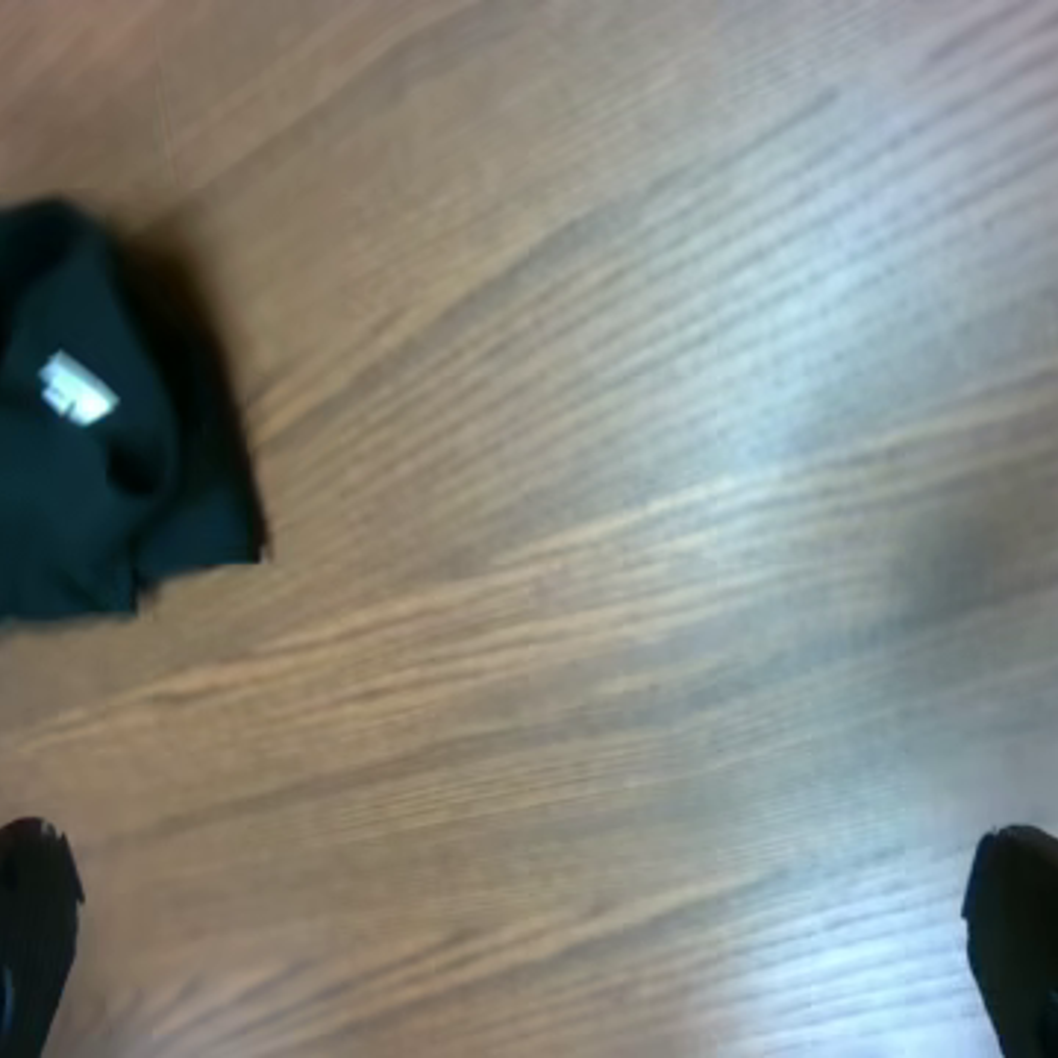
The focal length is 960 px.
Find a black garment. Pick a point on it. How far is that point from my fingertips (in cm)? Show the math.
Where the fingertips would meet: pixel (518, 874), depth ≈ 9.5 cm
Black garment: pixel (69, 512), depth ≈ 45.2 cm
Ahead = object depth - fingertip depth = 45.2 - 9.5 = 35.7 cm
Right of the fingertips ≈ -21.5 cm
Down from the fingertips ≈ -4.0 cm
Total distance = √(ahead² + right² + down²) = √(35.7² + (-21.5)² + (-4.0)²) = 41.9 cm
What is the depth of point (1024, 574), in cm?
34.8
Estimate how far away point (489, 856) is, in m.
0.451
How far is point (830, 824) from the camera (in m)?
0.389
